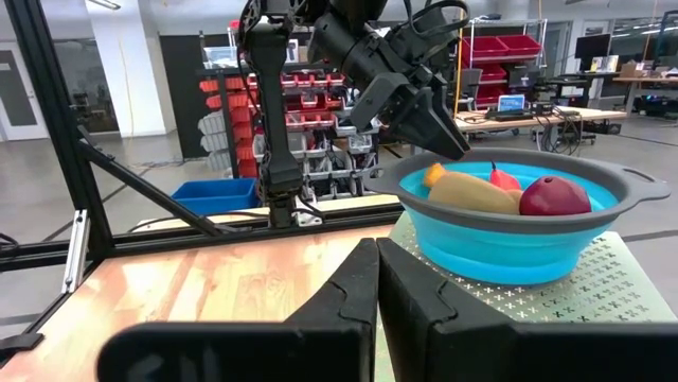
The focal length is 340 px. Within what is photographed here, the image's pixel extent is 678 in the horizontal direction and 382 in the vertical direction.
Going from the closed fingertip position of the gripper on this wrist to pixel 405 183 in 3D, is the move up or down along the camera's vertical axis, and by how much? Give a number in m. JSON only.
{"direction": "up", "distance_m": 0.029}

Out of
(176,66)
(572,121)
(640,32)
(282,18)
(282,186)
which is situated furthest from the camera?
(640,32)

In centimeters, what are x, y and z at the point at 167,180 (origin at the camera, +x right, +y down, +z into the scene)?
(-185.2, -12.8, 364.9)

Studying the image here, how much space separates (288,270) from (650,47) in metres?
7.020

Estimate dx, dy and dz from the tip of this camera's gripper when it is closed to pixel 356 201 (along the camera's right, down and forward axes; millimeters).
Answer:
(31, 3, 785)

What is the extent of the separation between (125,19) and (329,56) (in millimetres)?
5382

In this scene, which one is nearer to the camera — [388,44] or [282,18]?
[388,44]

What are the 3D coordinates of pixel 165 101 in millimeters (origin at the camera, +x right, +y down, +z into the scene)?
(-2515, -1315, 4885)

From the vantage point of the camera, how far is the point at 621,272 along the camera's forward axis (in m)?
0.294

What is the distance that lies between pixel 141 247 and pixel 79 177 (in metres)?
0.171

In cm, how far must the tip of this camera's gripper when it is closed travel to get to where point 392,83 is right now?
20.9

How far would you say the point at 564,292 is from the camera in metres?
0.272

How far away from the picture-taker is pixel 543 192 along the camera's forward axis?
24.3cm

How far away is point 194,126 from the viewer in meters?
4.174

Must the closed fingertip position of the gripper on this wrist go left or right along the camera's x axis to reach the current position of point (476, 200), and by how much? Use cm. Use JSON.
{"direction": "right", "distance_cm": 9.0}

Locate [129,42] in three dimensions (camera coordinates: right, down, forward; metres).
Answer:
(-2.821, -2.003, 4.524)

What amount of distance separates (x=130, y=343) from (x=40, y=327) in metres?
0.646

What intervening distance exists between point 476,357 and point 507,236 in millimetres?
219

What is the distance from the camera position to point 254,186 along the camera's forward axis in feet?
8.078

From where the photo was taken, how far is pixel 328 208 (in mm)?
836

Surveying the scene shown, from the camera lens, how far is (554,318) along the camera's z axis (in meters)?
0.245

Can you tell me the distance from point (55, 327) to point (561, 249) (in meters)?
0.647

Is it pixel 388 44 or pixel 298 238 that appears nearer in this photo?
pixel 388 44

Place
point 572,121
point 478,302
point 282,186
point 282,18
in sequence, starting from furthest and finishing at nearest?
point 572,121 > point 282,186 > point 282,18 > point 478,302

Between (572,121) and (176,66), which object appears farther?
(176,66)

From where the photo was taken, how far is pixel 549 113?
2.537 metres

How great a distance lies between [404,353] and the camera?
0.243 ft
